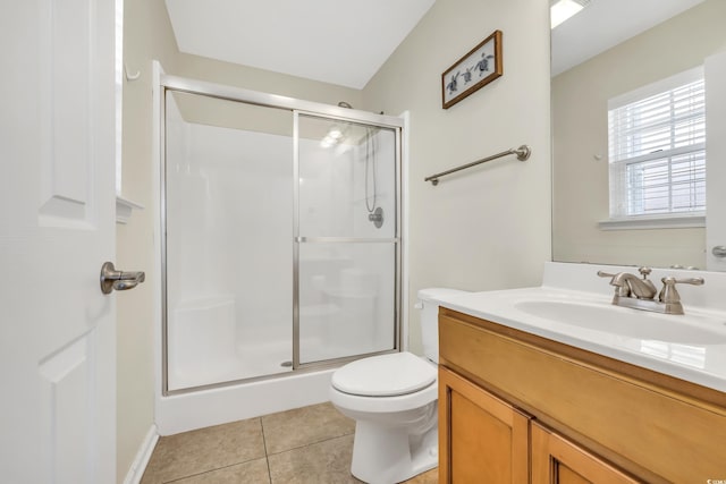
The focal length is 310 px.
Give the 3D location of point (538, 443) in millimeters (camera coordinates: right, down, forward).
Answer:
(360, 415, 633)

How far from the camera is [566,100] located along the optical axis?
116cm

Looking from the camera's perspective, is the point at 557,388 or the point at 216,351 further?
the point at 216,351

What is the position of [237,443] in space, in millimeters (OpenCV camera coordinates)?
(-620, 999, 1523)

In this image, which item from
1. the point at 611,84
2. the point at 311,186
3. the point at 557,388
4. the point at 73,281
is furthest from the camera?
the point at 311,186

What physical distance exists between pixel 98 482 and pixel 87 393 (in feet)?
0.59

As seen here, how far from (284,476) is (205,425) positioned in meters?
0.65

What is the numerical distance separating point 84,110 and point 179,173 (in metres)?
1.69

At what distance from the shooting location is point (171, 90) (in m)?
1.69

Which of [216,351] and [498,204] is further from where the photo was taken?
[216,351]

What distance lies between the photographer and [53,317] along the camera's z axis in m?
0.44

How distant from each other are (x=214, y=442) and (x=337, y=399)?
0.81 meters

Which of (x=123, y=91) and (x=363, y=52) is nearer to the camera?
(x=123, y=91)

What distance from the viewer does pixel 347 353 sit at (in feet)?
7.08

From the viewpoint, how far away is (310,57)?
7.88 feet

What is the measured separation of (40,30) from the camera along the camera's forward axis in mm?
428

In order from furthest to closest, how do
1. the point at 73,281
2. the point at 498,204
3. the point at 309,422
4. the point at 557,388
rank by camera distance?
1. the point at 309,422
2. the point at 498,204
3. the point at 557,388
4. the point at 73,281

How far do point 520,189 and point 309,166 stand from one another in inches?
50.8

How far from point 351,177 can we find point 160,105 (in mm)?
1167

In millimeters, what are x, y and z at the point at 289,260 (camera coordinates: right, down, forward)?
(-548, 136, 2305)

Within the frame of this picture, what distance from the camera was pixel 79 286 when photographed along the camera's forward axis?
519 mm

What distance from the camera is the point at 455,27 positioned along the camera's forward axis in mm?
1708

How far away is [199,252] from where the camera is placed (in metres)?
2.33
